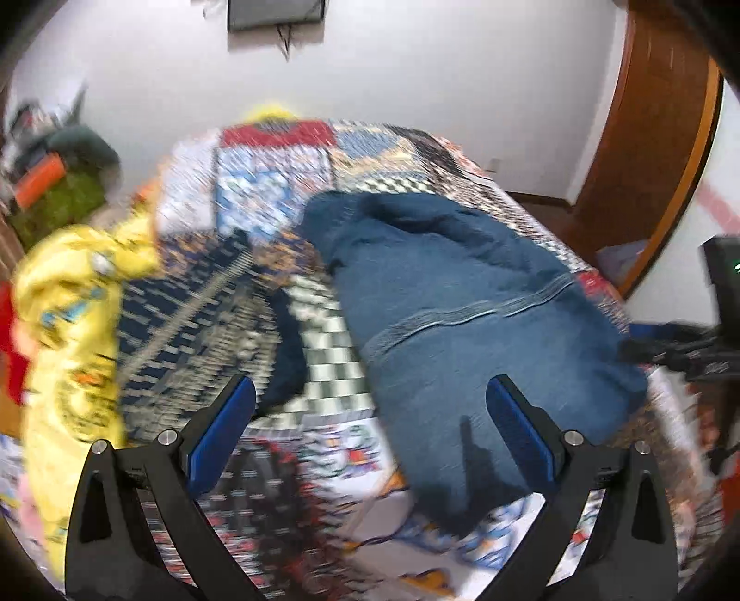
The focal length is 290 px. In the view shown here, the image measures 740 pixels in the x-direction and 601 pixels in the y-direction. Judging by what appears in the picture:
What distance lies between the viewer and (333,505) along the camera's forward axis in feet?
0.54

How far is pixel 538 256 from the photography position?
23.9cm

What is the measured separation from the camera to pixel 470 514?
4.76 inches

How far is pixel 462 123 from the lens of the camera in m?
1.27

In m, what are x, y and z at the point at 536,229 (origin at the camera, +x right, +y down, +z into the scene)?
(0.337, -0.140, 0.498)

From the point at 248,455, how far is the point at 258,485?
28 millimetres

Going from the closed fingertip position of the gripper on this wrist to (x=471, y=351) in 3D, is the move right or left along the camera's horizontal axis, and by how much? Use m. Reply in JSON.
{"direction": "right", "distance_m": 0.066}

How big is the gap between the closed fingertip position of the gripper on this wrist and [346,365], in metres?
0.12

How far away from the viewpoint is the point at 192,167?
15.15 inches

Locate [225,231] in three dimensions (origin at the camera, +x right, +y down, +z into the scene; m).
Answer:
(-0.232, -0.106, 0.401)

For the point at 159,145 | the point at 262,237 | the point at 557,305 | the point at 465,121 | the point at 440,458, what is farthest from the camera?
the point at 465,121

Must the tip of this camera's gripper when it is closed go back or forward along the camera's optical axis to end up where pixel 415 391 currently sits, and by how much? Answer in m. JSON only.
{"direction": "forward", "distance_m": 0.034}

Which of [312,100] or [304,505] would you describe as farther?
[312,100]

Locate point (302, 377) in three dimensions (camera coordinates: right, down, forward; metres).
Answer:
(-0.059, 0.067, 0.232)

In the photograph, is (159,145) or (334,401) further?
(159,145)

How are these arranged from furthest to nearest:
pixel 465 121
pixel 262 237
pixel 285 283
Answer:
pixel 465 121
pixel 262 237
pixel 285 283

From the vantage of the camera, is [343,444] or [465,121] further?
[465,121]

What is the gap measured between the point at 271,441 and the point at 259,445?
11 mm

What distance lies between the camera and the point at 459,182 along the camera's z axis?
1.782 feet

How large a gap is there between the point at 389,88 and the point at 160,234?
3.984ft

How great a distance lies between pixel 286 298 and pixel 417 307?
0.555 feet

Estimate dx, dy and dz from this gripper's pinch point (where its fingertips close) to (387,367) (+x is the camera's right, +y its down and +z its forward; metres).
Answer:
(0.011, 0.010, 0.048)

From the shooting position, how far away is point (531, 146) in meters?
1.43

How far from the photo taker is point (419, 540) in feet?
0.44

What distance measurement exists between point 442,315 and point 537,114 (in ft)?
6.00

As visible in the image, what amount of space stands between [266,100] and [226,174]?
0.91m

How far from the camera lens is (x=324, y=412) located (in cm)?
21.5
